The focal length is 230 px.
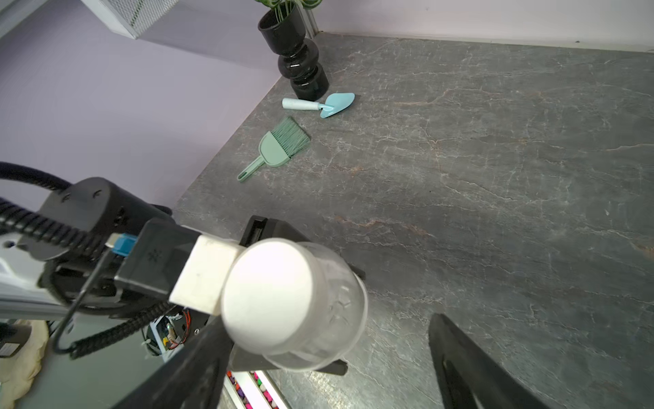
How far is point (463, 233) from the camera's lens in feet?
1.096

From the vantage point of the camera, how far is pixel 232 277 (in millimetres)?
94

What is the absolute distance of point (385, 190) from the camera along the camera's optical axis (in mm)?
409

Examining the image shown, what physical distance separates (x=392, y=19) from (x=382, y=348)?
0.674 meters

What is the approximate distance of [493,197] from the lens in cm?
34.0

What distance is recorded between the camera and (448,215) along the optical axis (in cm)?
35.1

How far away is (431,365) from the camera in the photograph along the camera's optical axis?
0.281 m

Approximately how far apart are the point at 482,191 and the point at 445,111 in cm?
16.8

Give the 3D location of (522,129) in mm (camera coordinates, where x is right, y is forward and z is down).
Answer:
(313, 370, -104)

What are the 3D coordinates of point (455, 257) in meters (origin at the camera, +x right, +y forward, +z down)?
(0.179, 0.323, 0.077)

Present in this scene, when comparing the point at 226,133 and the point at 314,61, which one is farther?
the point at 226,133

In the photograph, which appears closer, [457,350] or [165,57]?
[457,350]

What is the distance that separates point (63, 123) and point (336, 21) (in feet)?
2.293

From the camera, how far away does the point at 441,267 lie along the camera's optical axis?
0.324 meters

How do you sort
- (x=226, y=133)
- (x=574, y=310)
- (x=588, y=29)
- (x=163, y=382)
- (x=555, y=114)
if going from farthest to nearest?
(x=226, y=133) → (x=588, y=29) → (x=555, y=114) → (x=574, y=310) → (x=163, y=382)

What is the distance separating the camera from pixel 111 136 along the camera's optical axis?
0.510m

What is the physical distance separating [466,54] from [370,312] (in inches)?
20.29
